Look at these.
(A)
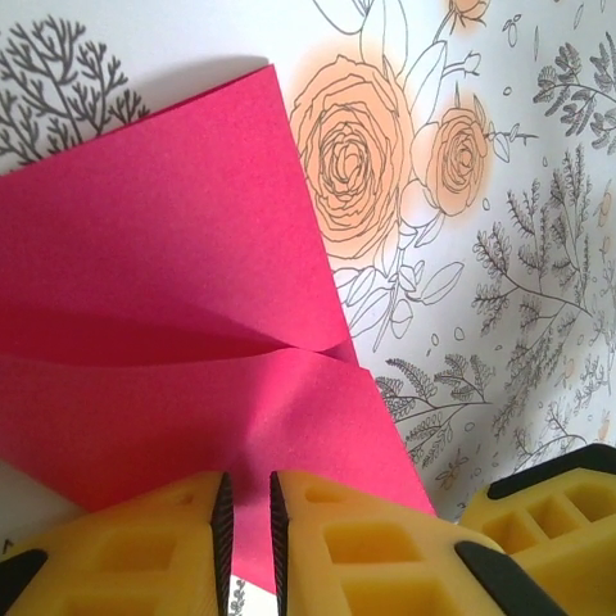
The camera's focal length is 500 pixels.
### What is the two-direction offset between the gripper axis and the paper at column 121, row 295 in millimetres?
19 millimeters left, 42 millimeters up

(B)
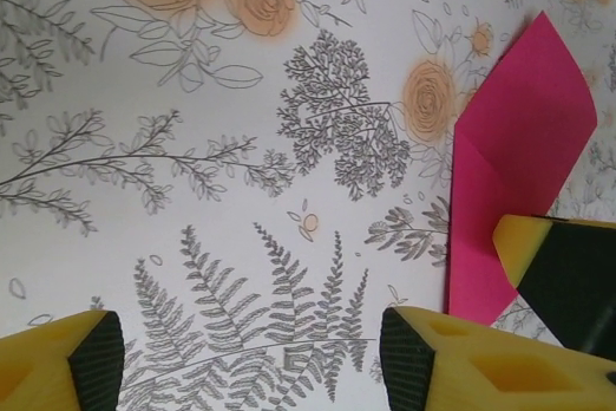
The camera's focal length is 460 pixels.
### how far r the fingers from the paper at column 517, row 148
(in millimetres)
244 millimeters

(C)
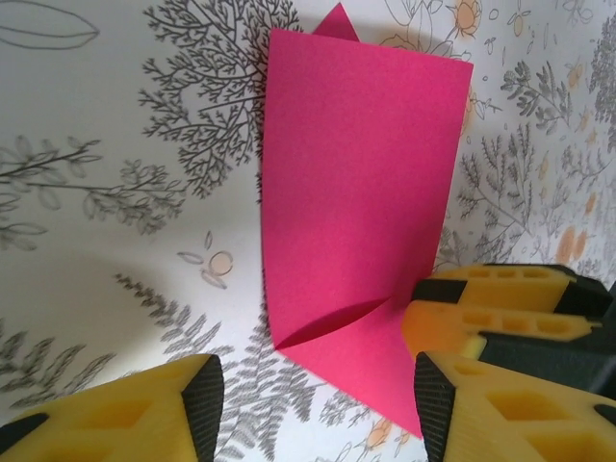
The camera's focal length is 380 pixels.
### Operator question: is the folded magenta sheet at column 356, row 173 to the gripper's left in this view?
no

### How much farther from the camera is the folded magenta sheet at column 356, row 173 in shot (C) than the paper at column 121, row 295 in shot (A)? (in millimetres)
61 millimeters

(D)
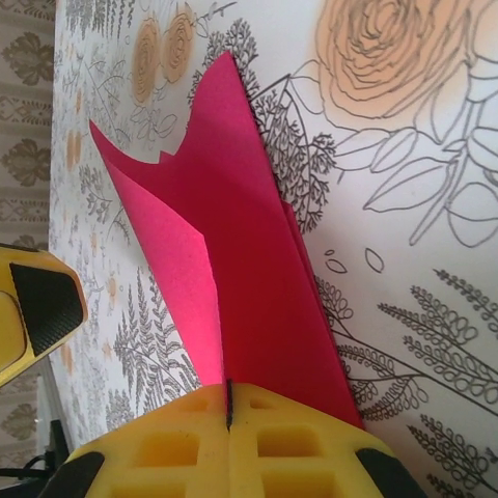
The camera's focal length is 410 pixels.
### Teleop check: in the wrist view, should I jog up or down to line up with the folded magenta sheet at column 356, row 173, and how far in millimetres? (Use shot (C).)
33 millimeters up

